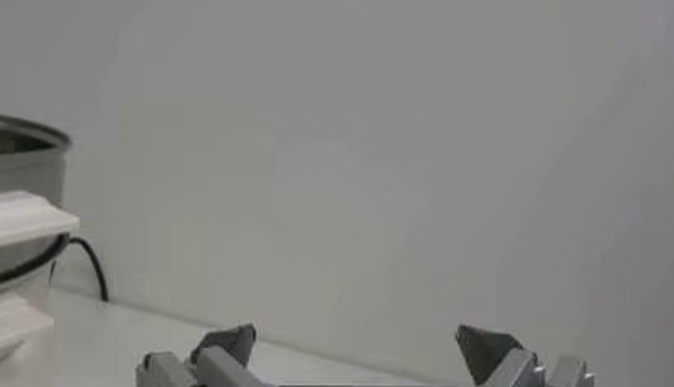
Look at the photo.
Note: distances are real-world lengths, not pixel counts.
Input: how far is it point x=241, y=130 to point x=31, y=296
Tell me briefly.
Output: About 11.5 in, straight-line.
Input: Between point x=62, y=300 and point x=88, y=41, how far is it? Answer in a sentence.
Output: I get 11.9 in.
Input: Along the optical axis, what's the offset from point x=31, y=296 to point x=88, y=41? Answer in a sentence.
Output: Point x=88, y=41 sits 10.6 in further back.
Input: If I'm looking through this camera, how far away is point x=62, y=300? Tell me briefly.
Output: 24.6 in or so.
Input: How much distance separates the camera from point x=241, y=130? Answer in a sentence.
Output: The camera is 22.6 in from point x=241, y=130.
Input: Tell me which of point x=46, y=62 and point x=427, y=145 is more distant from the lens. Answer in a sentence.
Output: The more distant is point x=46, y=62.
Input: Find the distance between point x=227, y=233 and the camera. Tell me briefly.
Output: Around 23.4 in.
